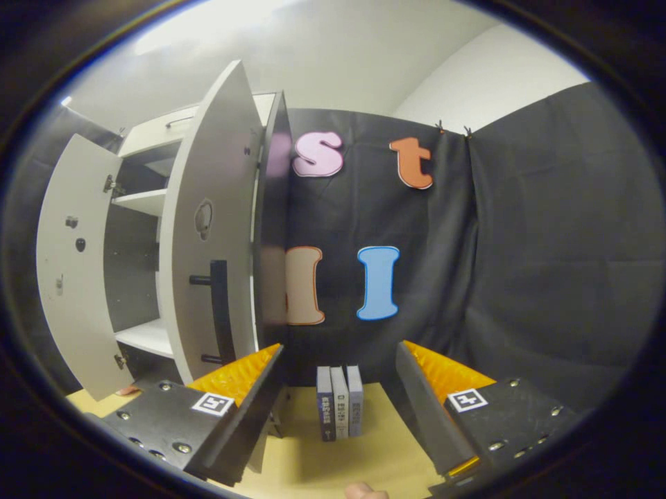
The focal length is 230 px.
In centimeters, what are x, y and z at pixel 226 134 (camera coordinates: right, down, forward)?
(-15.1, -18.6, 24.7)

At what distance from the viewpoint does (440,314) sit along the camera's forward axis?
818 millimetres

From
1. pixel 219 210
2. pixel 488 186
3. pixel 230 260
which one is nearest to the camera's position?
pixel 219 210

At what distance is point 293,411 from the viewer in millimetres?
579

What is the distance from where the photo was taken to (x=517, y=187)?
601mm

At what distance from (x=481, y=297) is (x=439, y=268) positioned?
0.242m

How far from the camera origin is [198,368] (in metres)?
0.171

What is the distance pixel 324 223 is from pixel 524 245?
75.4 cm

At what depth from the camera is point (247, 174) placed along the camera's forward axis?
37.0 cm

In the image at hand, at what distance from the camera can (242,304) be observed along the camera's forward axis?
1.161 feet

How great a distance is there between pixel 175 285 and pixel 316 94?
2.615 meters

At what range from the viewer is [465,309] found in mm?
817

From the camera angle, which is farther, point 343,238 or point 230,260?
point 343,238

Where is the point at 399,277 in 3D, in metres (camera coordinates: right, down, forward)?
(0.262, 0.124, 0.830)

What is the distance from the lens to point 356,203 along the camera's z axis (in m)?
0.810

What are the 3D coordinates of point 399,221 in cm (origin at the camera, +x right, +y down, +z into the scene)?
(26.3, -12.6, 83.4)

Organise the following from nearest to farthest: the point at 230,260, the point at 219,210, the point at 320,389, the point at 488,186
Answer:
the point at 219,210, the point at 230,260, the point at 320,389, the point at 488,186

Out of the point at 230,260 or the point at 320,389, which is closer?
the point at 230,260

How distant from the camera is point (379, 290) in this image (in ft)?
2.669

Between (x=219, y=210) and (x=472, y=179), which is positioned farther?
(x=472, y=179)

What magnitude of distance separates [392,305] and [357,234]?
1.130 ft

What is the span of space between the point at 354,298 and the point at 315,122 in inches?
33.85

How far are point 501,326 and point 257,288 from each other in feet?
2.774
